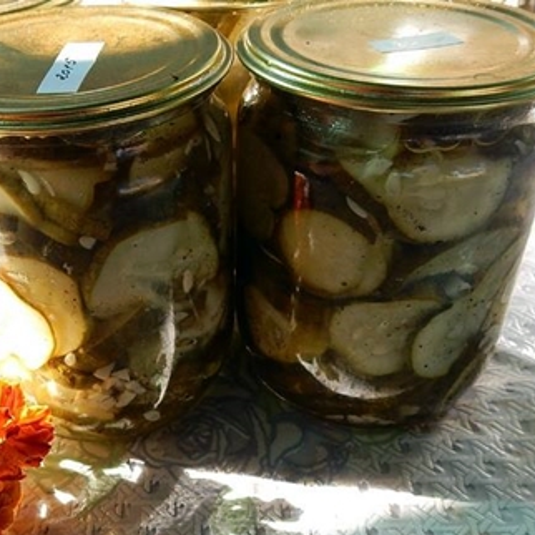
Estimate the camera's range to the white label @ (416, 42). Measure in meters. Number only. 0.347
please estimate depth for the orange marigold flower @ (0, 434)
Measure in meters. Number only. 0.325
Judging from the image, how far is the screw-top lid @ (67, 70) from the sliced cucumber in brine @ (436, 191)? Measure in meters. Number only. 0.109
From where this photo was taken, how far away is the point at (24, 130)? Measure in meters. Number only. 0.313
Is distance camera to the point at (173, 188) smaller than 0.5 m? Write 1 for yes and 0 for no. 1
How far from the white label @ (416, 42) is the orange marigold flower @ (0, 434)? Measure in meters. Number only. 0.163
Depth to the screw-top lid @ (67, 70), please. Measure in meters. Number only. 0.337
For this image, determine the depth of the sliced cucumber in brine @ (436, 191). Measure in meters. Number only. 0.333
